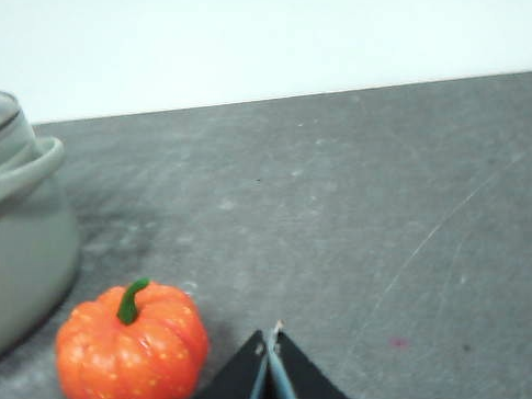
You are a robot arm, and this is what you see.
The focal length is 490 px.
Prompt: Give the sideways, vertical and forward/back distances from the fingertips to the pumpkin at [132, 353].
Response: Roughly 69 millimetres left, 70 millimetres down and 101 millimetres forward.

